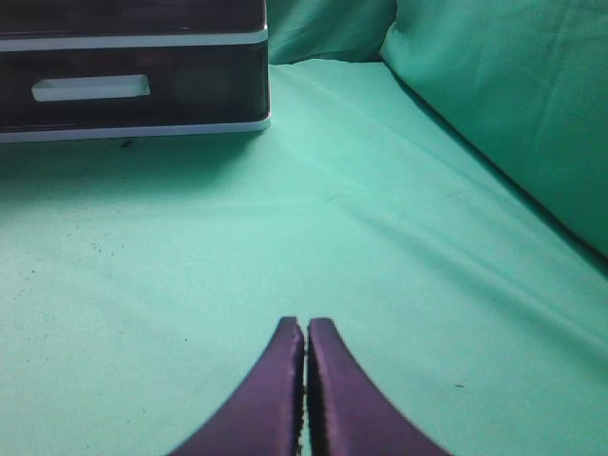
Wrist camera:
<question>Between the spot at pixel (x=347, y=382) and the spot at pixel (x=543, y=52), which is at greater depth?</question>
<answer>spot at pixel (x=543, y=52)</answer>
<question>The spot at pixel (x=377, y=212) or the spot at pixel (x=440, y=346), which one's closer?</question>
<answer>spot at pixel (x=440, y=346)</answer>
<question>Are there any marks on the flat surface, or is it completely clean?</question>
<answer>It has a few small dark specks scattered on it.</answer>
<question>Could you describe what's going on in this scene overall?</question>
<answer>A green, fabric-like surface fills most of the view, and similar green material rises along the right side. At the upper left sits a dark, boxy object with light trim and a pale rectangular piece on its front. Two dark, narrow gripper fingers point in from the bottom edge, with nothing held between them.</answer>
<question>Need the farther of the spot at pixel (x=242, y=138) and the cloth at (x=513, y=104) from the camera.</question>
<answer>spot at pixel (x=242, y=138)</answer>
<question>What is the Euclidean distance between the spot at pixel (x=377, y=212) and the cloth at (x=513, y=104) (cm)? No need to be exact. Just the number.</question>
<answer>14</answer>
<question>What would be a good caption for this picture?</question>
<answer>A gripper reaches over an open green surface toward a dark, boxy object.</answer>
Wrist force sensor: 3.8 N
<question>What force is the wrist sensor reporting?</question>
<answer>3.8 N</answer>
